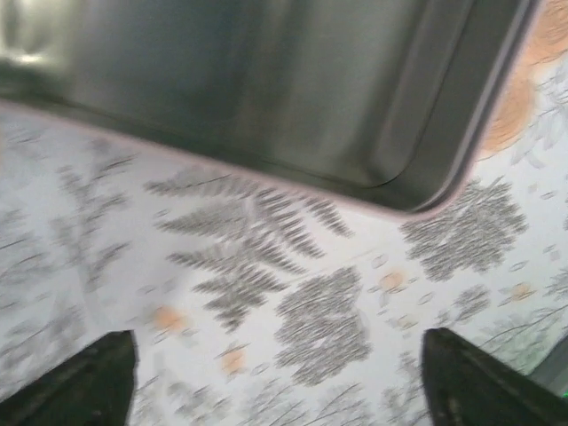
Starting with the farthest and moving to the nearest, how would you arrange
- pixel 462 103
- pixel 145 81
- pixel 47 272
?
pixel 47 272, pixel 145 81, pixel 462 103

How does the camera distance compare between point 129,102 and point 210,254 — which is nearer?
point 129,102

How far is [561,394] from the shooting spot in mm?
232

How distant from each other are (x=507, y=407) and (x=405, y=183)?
0.115 metres

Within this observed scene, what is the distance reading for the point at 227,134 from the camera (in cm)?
17.7

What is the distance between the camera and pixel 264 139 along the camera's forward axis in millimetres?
178

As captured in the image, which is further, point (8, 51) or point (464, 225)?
point (464, 225)

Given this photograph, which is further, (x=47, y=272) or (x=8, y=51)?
(x=47, y=272)

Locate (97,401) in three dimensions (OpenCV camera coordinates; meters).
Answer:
(-0.038, 0.038, 0.076)

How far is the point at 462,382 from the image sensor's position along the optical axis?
3.02 inches

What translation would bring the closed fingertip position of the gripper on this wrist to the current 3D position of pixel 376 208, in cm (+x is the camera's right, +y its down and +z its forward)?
(3.4, -3.6, 4.2)

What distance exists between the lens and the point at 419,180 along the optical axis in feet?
0.516

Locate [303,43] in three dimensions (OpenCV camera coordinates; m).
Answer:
(0.008, -0.074, 0.167)

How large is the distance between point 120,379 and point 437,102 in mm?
162

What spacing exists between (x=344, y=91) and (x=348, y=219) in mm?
61

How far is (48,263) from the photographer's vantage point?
190 mm

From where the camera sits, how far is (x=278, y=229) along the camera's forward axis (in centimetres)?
19.2

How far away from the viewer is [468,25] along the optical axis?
168mm

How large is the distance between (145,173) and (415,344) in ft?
0.562

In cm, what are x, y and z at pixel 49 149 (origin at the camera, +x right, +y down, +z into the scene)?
(-10.9, -2.9, 17.3)

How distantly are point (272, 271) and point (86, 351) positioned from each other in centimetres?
12.7

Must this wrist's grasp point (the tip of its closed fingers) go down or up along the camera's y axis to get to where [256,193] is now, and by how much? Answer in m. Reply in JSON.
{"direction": "up", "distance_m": 0.044}

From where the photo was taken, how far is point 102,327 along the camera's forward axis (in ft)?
0.663

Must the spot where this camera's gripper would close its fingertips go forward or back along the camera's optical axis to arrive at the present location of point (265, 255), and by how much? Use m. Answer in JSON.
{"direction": "forward", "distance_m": 0.100}

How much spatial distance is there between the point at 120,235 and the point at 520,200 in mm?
201

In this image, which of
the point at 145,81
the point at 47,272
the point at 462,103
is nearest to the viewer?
the point at 462,103

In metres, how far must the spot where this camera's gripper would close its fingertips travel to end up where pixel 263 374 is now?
0.135
